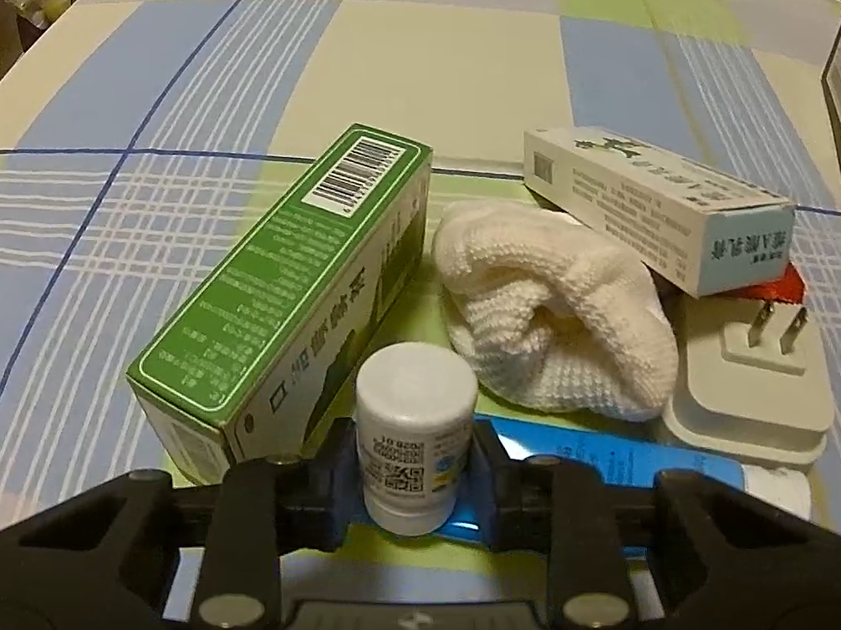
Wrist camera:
[request] From this photo, how wide is the small white bottle in centimeters? Answer in a sentence.
[reply] I'd estimate 2.5 cm.
[request] I'm wondering how far the small white bottle at (414, 434) is from the white knitted cloth at (549, 318). (Unit: centimeters) Answer in a sentence.
[reply] It comes to 7.1 cm.
[request] dist the green carton at (282, 300) to the table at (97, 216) in centimeters? Tell me briefly.
[reply] Just about 14.8 cm.
